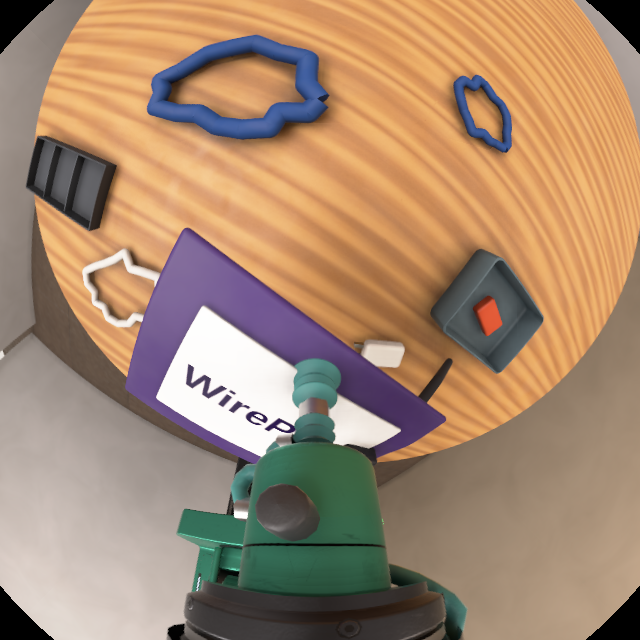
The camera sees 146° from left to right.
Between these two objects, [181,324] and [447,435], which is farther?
[447,435]

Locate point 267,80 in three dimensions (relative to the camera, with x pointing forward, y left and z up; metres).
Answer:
(0.169, 0.054, 0.245)

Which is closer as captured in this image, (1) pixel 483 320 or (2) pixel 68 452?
(1) pixel 483 320

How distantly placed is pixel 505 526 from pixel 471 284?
1679 mm

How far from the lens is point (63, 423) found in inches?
38.78

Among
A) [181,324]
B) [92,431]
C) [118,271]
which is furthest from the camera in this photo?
[92,431]

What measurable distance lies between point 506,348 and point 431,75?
14.70 inches

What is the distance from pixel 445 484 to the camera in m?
1.411

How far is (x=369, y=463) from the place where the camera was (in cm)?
6.7

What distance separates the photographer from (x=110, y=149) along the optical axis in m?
0.183

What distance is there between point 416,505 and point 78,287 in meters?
2.267

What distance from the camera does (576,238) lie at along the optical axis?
0.235m

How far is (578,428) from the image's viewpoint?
2.525 feet

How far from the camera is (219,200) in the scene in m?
0.231

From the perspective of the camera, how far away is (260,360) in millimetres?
109

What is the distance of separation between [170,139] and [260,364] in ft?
0.894

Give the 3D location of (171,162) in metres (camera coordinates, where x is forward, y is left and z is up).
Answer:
(0.205, 0.165, 0.175)

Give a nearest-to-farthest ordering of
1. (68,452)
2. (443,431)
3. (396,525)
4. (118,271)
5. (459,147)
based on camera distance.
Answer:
(459,147) → (118,271) → (443,431) → (68,452) → (396,525)

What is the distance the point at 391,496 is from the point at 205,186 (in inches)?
95.04

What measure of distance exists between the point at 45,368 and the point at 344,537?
2471mm

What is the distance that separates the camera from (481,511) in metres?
1.034

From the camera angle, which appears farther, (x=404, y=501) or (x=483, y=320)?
(x=404, y=501)

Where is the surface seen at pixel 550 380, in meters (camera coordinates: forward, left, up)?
(0.378, -0.512, -0.134)
